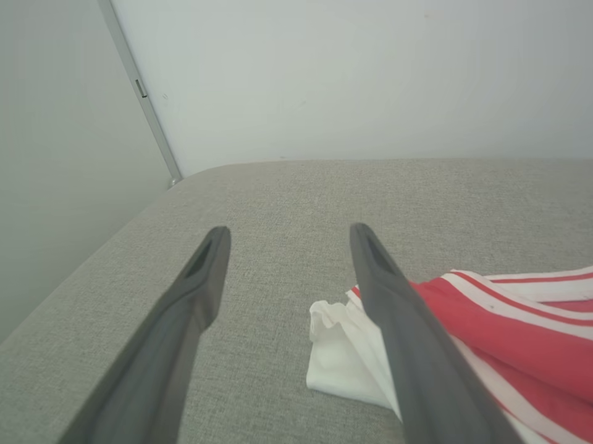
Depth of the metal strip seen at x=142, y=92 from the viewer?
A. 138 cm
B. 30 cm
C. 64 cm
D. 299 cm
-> C
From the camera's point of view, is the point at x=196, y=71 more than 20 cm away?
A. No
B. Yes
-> B
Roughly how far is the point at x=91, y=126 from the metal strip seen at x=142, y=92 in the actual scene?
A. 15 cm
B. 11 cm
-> A
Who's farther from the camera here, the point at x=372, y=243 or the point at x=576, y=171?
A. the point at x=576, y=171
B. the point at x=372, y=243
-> A
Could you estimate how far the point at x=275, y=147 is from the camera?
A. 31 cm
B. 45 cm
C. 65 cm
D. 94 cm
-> C
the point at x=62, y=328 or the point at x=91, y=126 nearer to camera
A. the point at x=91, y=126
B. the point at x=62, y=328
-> B
